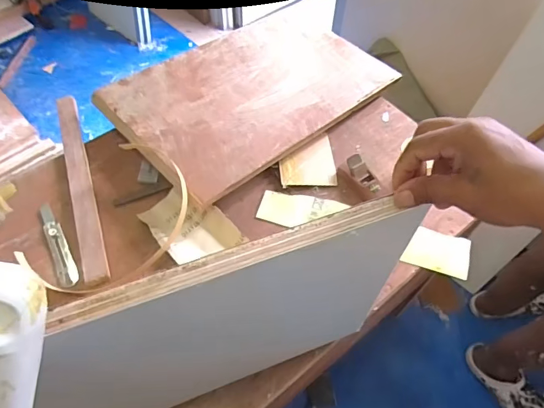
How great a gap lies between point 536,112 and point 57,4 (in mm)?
2271

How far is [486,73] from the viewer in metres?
1.276

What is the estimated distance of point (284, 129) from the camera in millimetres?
844

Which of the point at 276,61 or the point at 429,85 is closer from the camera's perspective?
the point at 276,61

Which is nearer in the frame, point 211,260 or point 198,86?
point 211,260

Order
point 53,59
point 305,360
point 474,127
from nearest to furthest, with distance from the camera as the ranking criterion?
point 474,127 < point 305,360 < point 53,59

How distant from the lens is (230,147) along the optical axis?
0.799 m

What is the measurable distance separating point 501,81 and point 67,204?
110.0cm

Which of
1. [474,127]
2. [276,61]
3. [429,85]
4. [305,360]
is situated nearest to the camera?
[474,127]

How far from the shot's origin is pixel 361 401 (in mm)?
1318

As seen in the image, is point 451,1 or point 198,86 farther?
point 451,1

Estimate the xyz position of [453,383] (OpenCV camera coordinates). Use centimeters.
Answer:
(57.1, 56.4, 135.0)

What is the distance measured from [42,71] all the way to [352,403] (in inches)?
77.08

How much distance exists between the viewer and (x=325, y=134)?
35.03 inches

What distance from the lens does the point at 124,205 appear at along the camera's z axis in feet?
2.627

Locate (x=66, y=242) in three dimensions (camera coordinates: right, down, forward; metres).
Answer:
(-0.358, 0.067, 0.750)

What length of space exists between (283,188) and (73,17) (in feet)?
6.831

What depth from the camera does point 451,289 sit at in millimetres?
1520

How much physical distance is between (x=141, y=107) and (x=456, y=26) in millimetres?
978

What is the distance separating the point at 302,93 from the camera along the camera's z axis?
35.98 inches

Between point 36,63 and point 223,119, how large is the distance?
166.8 cm

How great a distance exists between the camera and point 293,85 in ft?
3.040

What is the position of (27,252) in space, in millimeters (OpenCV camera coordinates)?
(-412, 81, 724)
